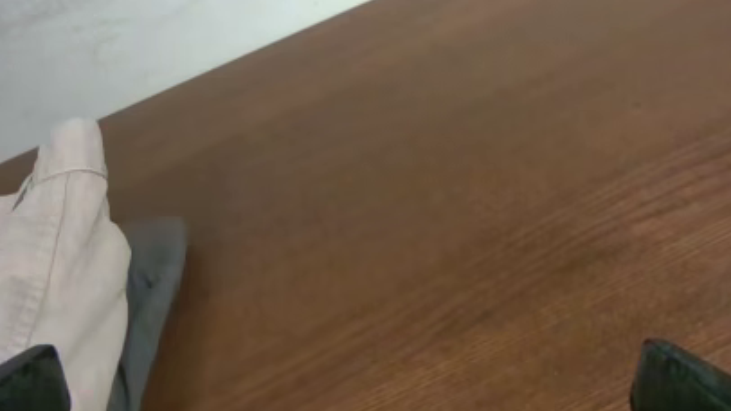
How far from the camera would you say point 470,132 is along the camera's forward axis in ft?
1.319

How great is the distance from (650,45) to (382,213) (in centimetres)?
23.3

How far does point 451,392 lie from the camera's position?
269 millimetres

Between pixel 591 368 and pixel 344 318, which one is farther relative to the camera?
pixel 344 318

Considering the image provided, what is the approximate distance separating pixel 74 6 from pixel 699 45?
20.72 inches

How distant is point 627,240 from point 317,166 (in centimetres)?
21.4

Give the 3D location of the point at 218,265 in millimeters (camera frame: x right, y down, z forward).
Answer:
(-94, 38, 377)

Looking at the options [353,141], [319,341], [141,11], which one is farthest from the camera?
[141,11]

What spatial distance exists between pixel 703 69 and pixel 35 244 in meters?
0.412

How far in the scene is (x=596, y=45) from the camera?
0.435 metres

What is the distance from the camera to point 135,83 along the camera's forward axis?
0.591 meters

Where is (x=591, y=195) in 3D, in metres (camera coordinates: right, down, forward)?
(0.126, -0.006, 0.329)

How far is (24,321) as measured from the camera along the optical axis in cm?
26.1

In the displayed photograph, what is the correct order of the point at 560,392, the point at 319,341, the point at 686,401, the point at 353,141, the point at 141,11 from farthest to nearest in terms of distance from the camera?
the point at 141,11
the point at 353,141
the point at 319,341
the point at 560,392
the point at 686,401

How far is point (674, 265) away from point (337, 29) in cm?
41.0

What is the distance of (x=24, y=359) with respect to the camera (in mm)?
86

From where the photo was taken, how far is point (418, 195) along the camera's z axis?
0.371m

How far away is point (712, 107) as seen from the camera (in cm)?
35.1

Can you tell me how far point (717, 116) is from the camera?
0.345 m

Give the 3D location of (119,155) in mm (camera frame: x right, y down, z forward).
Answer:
(-224, -45, 525)

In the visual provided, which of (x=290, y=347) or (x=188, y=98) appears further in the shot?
(x=188, y=98)

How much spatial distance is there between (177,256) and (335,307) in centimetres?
10.9

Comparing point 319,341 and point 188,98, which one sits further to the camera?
point 188,98
